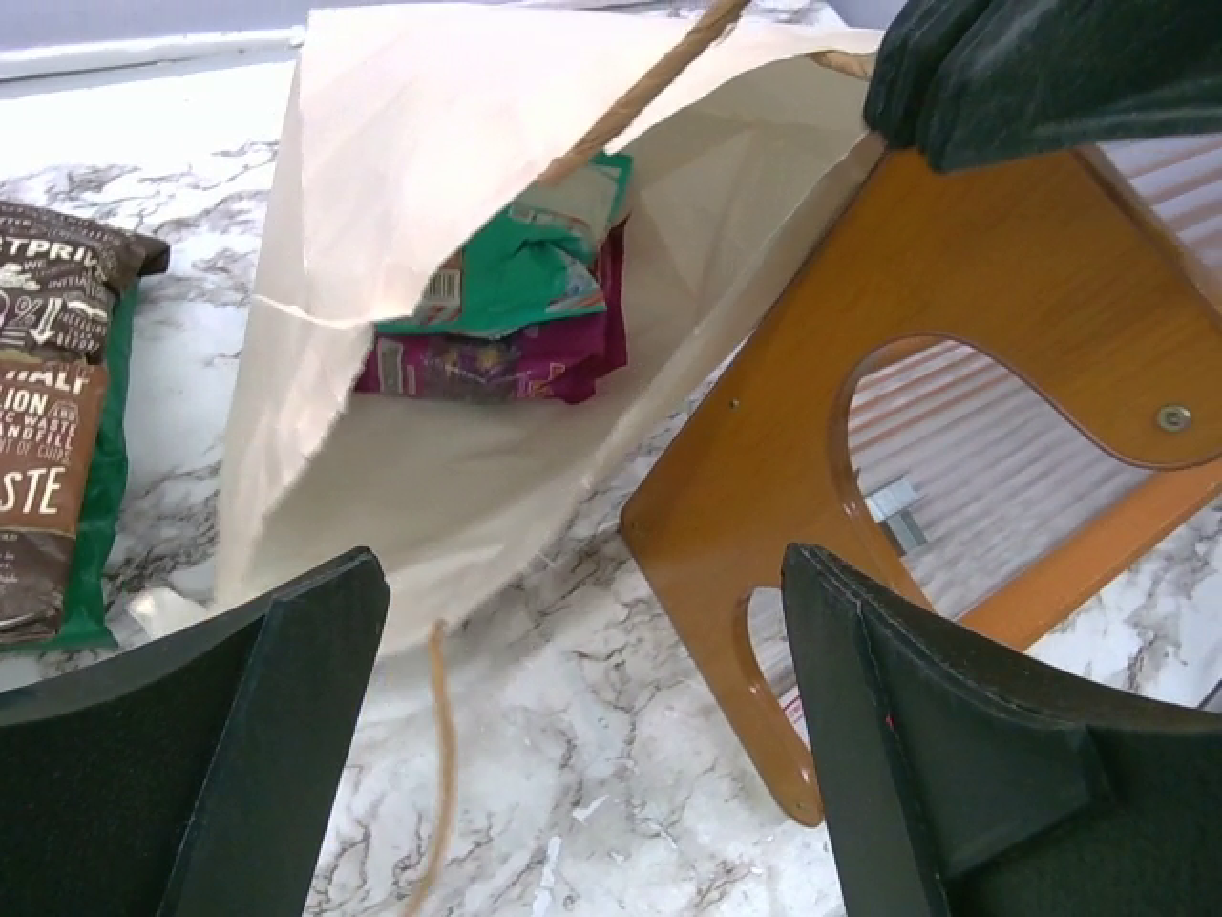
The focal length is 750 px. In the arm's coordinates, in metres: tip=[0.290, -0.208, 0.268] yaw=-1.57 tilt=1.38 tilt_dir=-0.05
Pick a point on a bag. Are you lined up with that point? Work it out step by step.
Bag: at (455, 482)
Spot straight below the gripper: (461, 748)
Offset right in the picture: about -0.017 m
Offset up in the picture: about 0.134 m
Picture right, in the arm's axes = (cos(yaw), sin(yaw)) = (cos(-1.57), sin(-1.57)) = (0.001, -1.000)
Picture up, in the arm's axes = (-sin(yaw), cos(yaw)) = (1.000, 0.001)
Move = offset right * picture right + offset up * picture up = -0.017 * (0.001, -1.000) + 0.134 * (1.000, 0.001) = (0.134, 0.017) m
Goal = tip + move = (0.290, -0.208) + (0.134, 0.017) = (0.424, -0.191) m
Distance to move = sqrt(0.134^2 + 0.017^2) = 0.135 m
Lined up (within 0.02 m)? 0.135 >= 0.02, so no
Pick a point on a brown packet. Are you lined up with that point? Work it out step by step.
Brown packet: at (48, 400)
Spot straight below the gripper: (461, 748)
Offset right in the picture: about -0.179 m
Offset up in the picture: about 0.108 m
Picture right, in the arm's axes = (cos(yaw), sin(yaw)) = (cos(-1.57), sin(-1.57)) = (0.001, -1.000)
Picture up, in the arm's axes = (-sin(yaw), cos(yaw)) = (1.000, 0.001)
Move = offset right * picture right + offset up * picture up = -0.179 * (0.001, -1.000) + 0.108 * (1.000, 0.001) = (0.108, 0.179) m
Goal = tip + move = (0.290, -0.208) + (0.108, 0.179) = (0.398, -0.029) m
Distance to move = sqrt(0.108^2 + 0.179^2) = 0.209 m
Lined up (within 0.02 m)? 0.209 >= 0.02, so no
